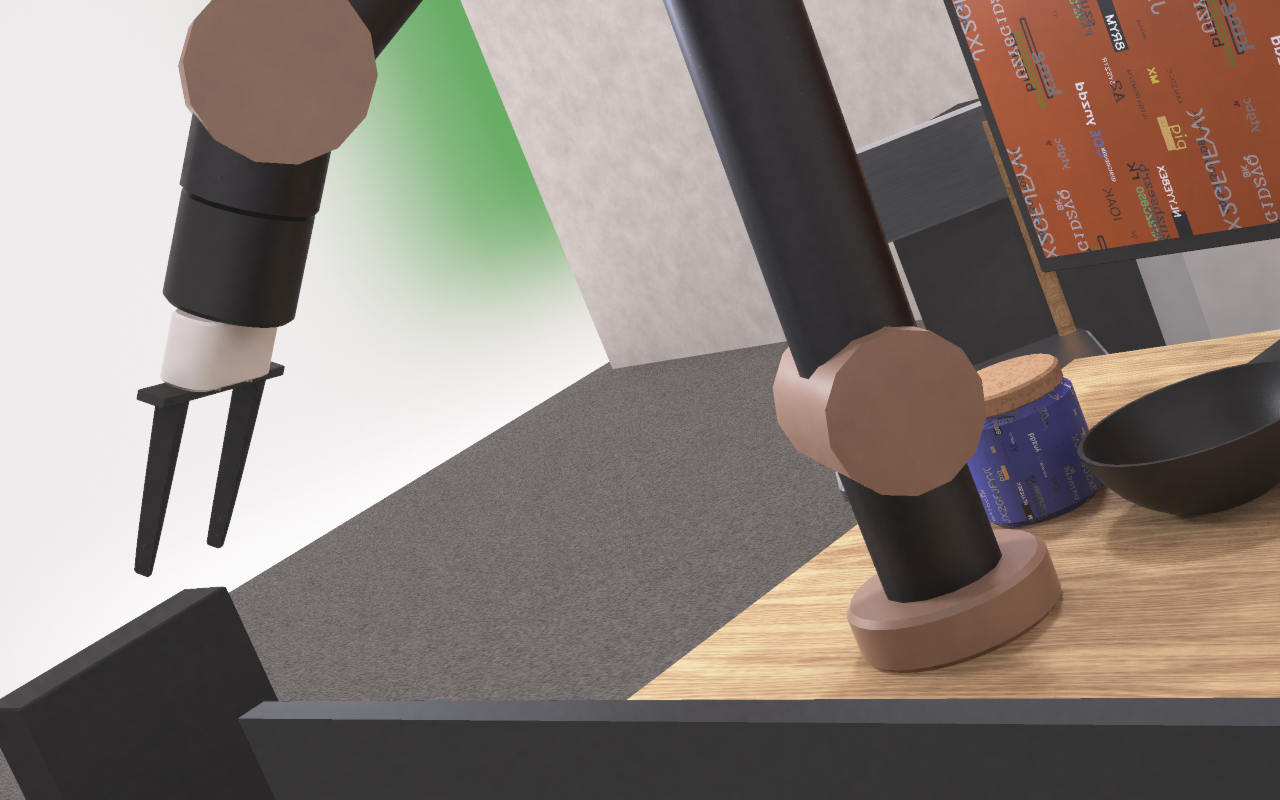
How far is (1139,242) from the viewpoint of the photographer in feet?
5.33

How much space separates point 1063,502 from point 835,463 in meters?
0.25

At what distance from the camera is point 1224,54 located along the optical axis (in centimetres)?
149.7

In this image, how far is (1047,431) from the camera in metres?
1.45

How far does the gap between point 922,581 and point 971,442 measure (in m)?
0.09

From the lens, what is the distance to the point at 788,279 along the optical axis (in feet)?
4.18

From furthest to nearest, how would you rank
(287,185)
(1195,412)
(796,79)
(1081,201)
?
1. (1081,201)
2. (1195,412)
3. (796,79)
4. (287,185)

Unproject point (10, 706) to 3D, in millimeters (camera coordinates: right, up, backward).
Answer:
(-1079, -525, -3782)

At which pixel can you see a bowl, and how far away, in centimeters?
(1190, 430), 144.8 centimeters

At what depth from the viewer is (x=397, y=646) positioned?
5.00 metres

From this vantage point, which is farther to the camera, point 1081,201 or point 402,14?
point 1081,201

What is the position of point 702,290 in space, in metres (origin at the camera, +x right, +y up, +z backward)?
(0.187, 0.328, -6.608)

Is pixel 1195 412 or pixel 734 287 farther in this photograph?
pixel 734 287

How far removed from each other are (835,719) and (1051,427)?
0.57 m

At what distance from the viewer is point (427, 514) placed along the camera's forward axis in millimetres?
6134

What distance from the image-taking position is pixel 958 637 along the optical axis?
50.60 inches

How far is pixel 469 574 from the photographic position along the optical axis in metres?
5.35

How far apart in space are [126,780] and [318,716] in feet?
9.12
